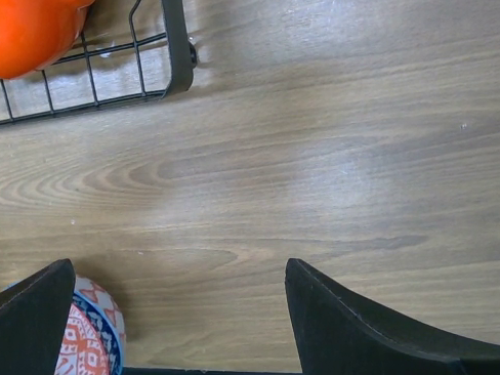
(1) Relative to the orange bowl at (10, 18), is the gripper on the right or the left in this photo?
Solution: Right.
(2) If the gripper were moved 0.3 meters forward, would its fingertips stop short of the orange bowl at (10, 18)? Answer yes or no.
Solution: No.
